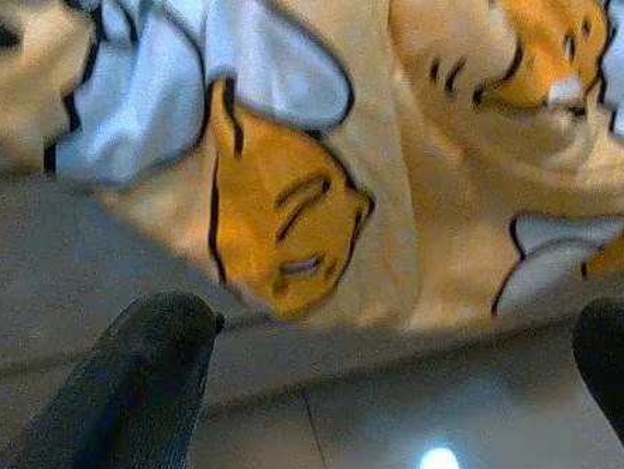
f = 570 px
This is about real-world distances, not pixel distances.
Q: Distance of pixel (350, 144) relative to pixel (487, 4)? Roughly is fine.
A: Straight line: 112 millimetres.
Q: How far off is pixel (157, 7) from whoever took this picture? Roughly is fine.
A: I'd estimate 329 millimetres.
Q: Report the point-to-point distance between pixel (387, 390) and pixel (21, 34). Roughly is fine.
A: Close to 676 millimetres.
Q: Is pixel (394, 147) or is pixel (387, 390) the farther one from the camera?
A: My answer is pixel (387, 390).
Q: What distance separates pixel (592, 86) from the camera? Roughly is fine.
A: It's about 361 millimetres away.
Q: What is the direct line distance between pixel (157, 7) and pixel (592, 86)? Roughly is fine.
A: Around 267 millimetres, point to point.
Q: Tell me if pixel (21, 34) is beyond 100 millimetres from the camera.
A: Yep.
